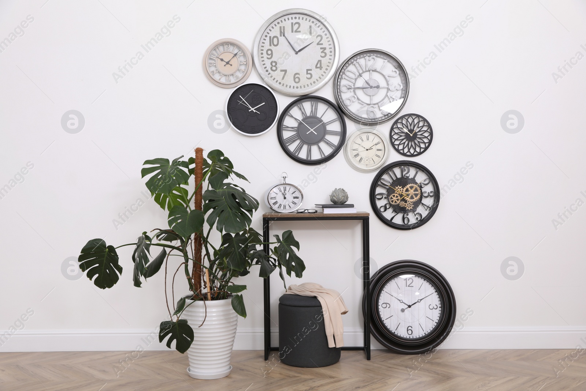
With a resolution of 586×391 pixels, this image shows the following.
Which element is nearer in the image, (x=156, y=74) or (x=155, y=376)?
(x=155, y=376)

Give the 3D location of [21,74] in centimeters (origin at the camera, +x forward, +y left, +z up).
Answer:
(286, 202, 90)

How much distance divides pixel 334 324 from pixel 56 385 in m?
1.65

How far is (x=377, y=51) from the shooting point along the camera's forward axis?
2840 mm

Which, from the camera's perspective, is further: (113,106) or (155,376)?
(113,106)

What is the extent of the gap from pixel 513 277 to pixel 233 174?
2.18m

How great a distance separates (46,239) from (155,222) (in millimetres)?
816

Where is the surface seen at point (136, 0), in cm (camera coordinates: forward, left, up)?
(287, 117, 146)

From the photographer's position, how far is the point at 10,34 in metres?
2.86

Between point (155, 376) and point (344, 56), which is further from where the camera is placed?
point (344, 56)

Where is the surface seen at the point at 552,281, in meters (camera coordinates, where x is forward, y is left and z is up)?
(2.82, -1.91, -0.63)

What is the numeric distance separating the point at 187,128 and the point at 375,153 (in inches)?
55.7

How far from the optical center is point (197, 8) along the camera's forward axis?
2865 mm

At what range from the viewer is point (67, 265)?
283 cm

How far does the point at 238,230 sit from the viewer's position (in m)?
2.07

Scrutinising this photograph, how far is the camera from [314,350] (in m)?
2.41

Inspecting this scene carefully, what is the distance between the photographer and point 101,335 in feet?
9.12

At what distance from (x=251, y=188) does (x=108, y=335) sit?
58.4 inches

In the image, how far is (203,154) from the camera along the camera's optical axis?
2.78 metres

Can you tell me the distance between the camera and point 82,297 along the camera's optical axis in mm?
2818

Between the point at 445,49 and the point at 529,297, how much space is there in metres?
1.94
